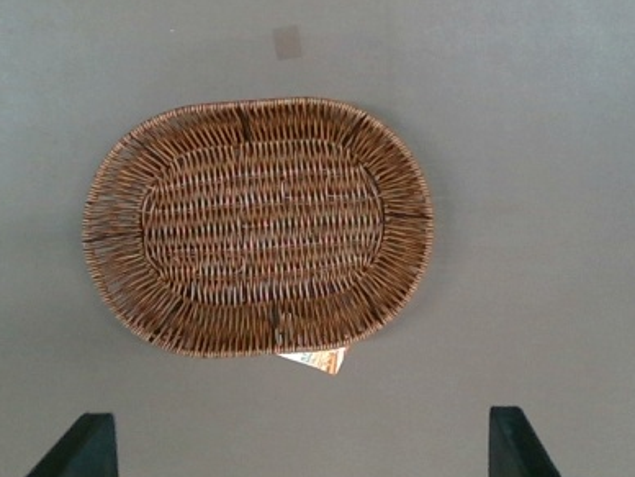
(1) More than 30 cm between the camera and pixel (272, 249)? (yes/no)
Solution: Yes
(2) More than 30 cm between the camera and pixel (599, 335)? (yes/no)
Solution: Yes
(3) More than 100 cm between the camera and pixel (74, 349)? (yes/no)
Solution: No
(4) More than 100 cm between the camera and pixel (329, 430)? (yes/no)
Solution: No
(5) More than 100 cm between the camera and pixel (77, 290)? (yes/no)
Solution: No
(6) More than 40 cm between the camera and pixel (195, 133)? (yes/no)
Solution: Yes
